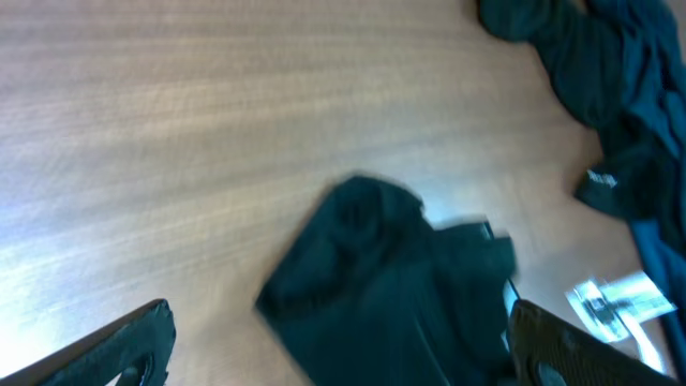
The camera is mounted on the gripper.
What distance along the pointing axis separates the jaws from the black garment near (x=382, y=309) in inches? Leave out the unit.
5.5
Please say if the black garment near (x=382, y=309) is on the left or right of the tool.
right
